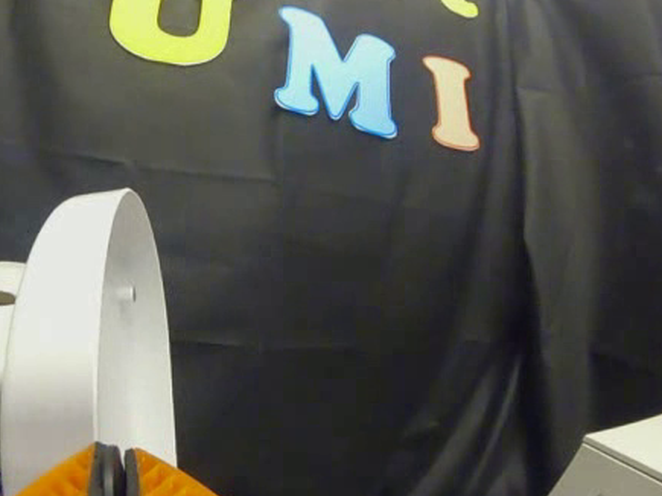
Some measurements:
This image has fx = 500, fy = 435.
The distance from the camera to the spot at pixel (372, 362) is 116.7 cm.
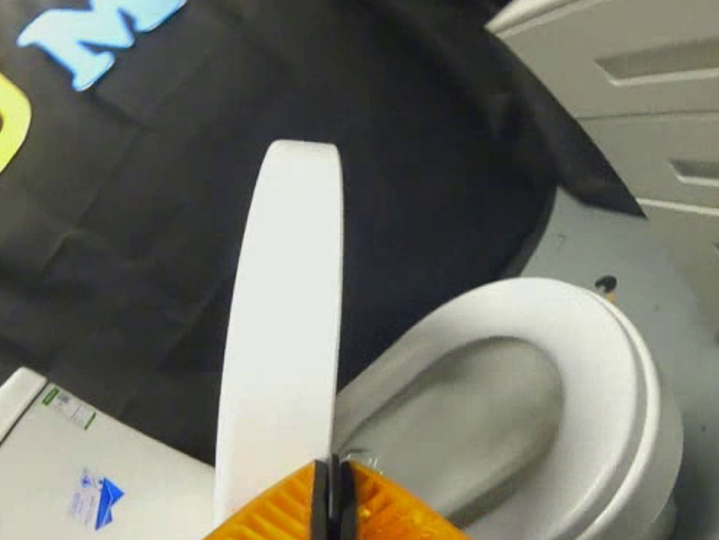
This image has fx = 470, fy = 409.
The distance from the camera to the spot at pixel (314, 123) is 97.5 cm.
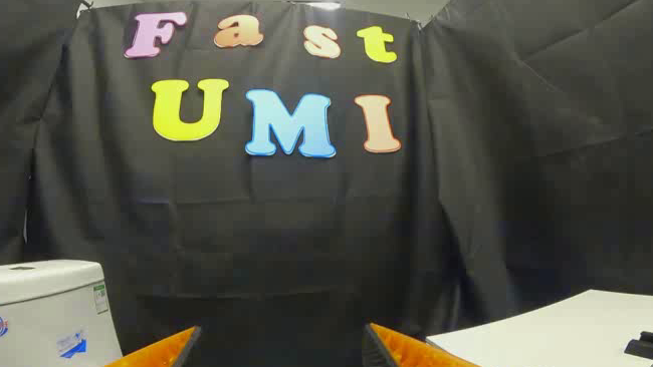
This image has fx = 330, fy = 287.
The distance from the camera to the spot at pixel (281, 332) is 102.2 cm.
